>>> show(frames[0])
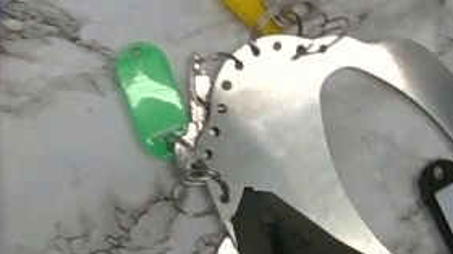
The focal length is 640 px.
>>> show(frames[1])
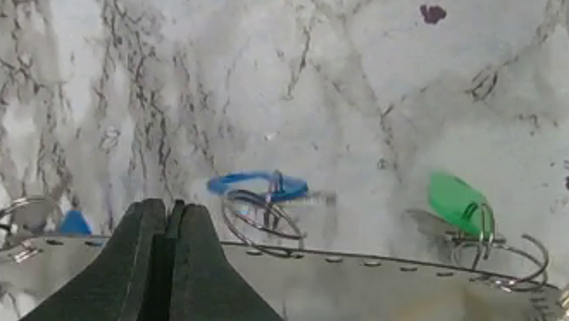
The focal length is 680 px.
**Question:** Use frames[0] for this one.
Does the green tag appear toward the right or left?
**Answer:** Left.

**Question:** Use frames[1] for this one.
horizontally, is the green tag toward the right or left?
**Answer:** Right.

